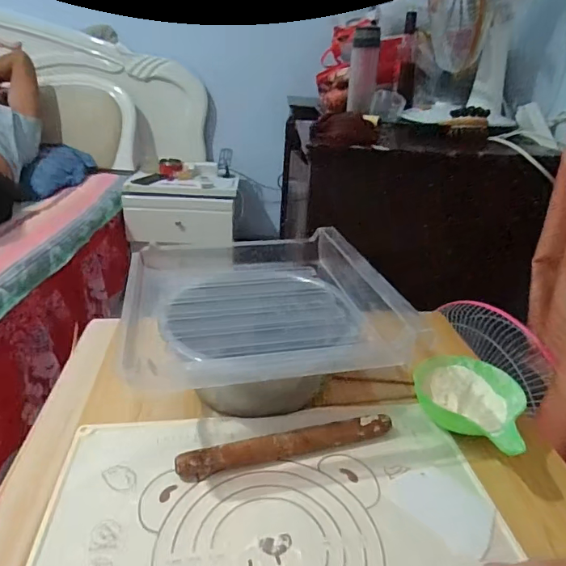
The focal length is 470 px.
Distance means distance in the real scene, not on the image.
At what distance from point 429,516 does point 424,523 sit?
0.041 feet

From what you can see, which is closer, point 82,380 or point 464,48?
point 82,380

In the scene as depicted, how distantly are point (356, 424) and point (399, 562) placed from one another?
0.574 feet

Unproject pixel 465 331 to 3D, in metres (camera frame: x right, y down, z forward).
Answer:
(0.389, 0.103, 0.998)

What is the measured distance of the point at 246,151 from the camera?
221.7cm

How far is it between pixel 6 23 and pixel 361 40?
6.034ft

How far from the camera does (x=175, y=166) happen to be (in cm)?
209.6

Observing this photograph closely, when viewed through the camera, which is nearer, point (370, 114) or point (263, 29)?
point (370, 114)

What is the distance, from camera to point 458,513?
53.0cm

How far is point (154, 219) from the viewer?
1930mm

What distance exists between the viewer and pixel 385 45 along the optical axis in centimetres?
150.8

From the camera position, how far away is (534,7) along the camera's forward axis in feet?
4.00

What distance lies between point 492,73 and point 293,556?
49.09 inches

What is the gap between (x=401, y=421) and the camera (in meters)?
0.67

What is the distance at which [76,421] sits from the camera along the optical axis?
64.0 cm

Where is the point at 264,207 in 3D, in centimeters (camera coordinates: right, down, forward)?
(-9.0, -37.4, 231.1)

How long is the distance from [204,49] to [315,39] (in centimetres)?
48.0

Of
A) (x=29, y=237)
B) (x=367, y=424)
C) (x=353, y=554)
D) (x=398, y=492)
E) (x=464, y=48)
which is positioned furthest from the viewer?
(x=29, y=237)

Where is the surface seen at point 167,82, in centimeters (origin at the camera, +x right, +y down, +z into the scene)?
(-51.7, -90.1, 209.5)

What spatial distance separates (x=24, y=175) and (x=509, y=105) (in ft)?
5.24

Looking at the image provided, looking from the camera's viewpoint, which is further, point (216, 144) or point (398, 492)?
point (216, 144)

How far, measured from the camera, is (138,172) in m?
2.04

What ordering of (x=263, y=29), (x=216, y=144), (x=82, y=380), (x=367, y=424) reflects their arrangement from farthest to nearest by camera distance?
(x=216, y=144)
(x=263, y=29)
(x=82, y=380)
(x=367, y=424)
